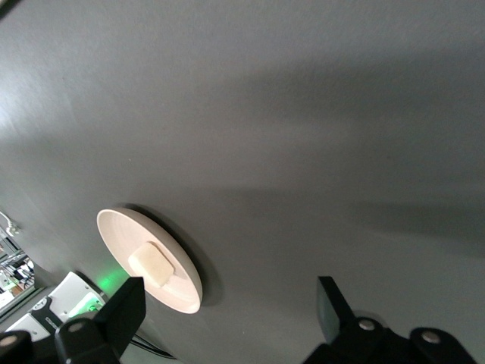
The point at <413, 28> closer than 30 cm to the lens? Yes
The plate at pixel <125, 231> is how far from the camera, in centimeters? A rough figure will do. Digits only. 44
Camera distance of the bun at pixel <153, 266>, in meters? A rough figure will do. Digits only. 0.41
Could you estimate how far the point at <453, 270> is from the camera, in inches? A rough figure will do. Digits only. 7
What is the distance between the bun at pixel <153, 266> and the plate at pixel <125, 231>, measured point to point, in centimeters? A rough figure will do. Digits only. 8
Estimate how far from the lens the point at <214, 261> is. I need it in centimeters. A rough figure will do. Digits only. 36
